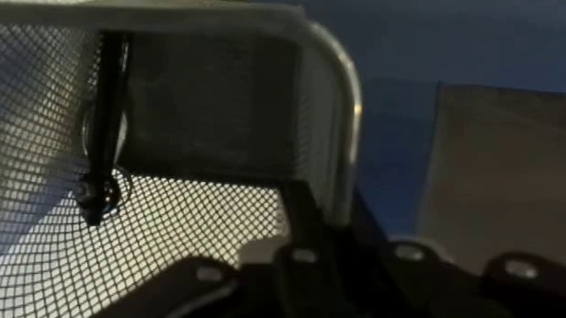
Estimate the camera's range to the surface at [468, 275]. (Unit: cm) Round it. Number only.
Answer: 13
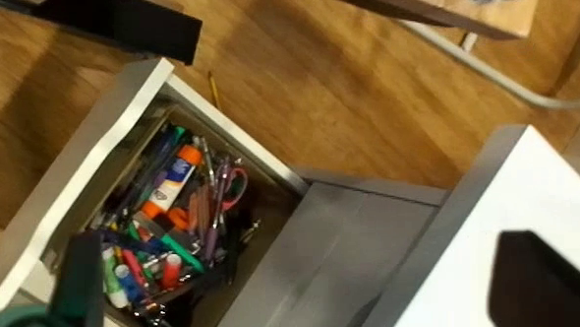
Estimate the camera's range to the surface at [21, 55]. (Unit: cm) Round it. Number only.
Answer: 113
